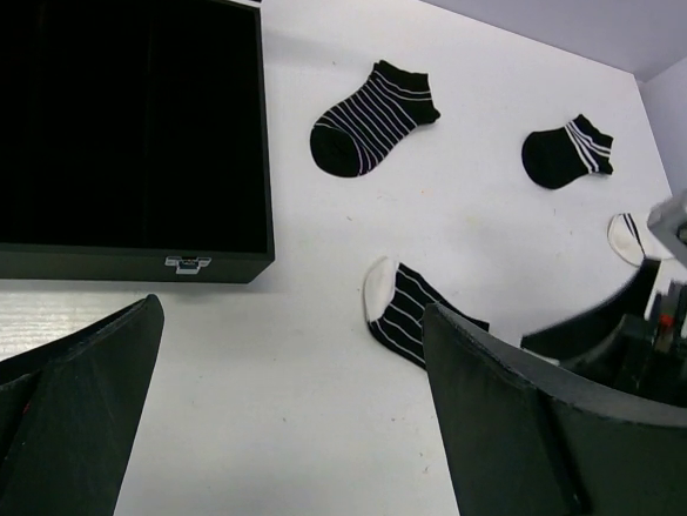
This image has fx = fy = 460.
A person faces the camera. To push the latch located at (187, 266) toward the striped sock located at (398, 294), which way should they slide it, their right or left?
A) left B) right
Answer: A) left
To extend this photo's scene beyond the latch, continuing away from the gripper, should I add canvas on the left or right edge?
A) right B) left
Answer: B) left
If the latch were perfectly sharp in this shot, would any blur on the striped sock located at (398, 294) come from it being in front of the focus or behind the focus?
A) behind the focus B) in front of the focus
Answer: A) behind the focus
